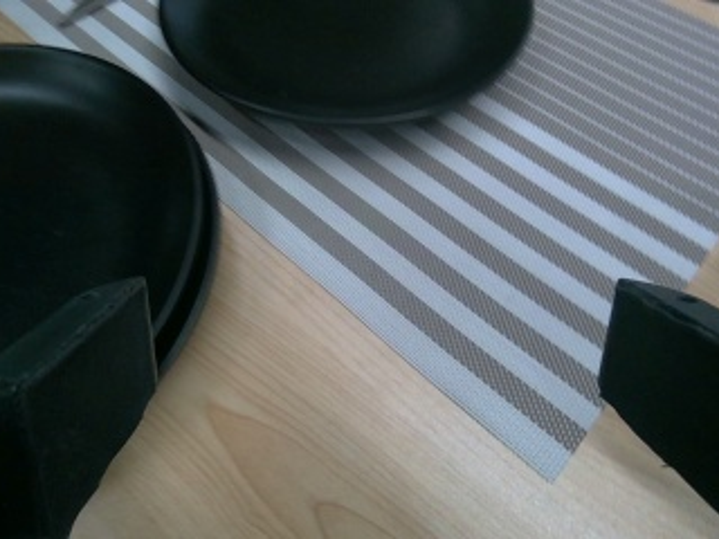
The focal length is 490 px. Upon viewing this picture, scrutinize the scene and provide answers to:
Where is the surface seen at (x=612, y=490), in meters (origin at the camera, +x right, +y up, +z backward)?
(0.095, -0.084, -0.188)

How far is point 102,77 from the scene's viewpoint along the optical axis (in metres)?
0.229

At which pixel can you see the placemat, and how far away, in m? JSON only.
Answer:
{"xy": [484, 225], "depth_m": 0.240}

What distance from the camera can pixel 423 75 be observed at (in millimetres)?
274

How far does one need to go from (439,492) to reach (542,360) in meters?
0.071

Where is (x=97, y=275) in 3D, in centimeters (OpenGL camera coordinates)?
(-11.2, -0.2, -20.1)

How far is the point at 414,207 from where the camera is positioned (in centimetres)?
24.3

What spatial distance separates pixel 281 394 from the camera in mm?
198

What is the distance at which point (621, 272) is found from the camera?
23.2 cm

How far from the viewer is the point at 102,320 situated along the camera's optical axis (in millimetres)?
68

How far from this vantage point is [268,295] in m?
0.217

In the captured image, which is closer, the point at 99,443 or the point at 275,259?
the point at 99,443

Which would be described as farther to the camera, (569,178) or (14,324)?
(569,178)

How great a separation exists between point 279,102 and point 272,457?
0.563ft

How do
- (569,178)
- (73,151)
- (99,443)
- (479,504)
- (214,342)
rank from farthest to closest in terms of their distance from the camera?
1. (569,178)
2. (73,151)
3. (214,342)
4. (479,504)
5. (99,443)

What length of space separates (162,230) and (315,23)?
17.0cm

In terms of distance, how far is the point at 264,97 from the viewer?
250mm

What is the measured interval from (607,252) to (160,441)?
215 millimetres
